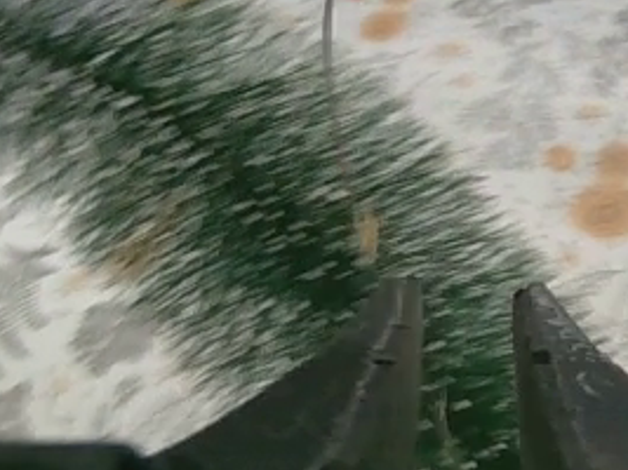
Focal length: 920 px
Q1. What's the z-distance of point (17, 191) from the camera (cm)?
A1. 72.4 centimeters.

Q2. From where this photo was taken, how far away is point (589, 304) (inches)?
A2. 20.2 inches.

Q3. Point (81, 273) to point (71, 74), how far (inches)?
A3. It comes to 17.4 inches.

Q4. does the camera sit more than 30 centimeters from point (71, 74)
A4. no

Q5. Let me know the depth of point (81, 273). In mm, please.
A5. Its depth is about 651 millimeters.

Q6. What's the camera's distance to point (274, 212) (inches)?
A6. It's 9.9 inches away.

